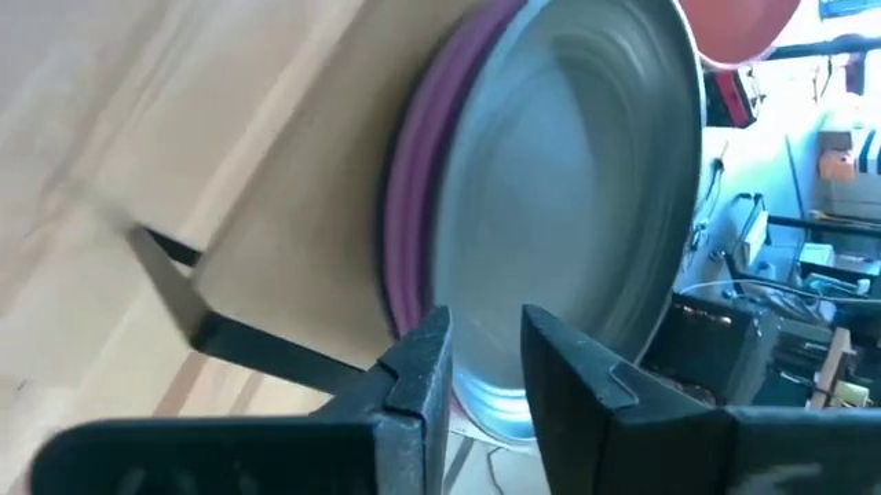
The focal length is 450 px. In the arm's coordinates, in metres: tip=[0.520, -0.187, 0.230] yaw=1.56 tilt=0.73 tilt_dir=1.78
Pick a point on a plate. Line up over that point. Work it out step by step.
Plate: pixel (570, 180)
Where the gripper would land: (334, 262)
Gap right in the image ~ 0.111 m
Gap up in the image ~ 0.028 m
Image right, in the arm's axes = (cos(yaw), sin(yaw)) = (cos(1.56), sin(1.56)) = (0.011, 1.000)
Image up, in the arm's axes = (-sin(yaw), cos(yaw)) = (-1.000, 0.011)
Move = gap right * image right + gap up * image up = 0.111 * (0.011, 1.000) + 0.028 * (-1.000, 0.011) = (-0.027, 0.111) m
New position = tip + move = (0.520, -0.187) + (-0.027, 0.111) = (0.493, -0.076) m
Length of the move = sqrt((-0.027)**2 + 0.111**2) = 0.114 m
Lined up before the move (within 0.02 m)? 0.114 >= 0.02, so no
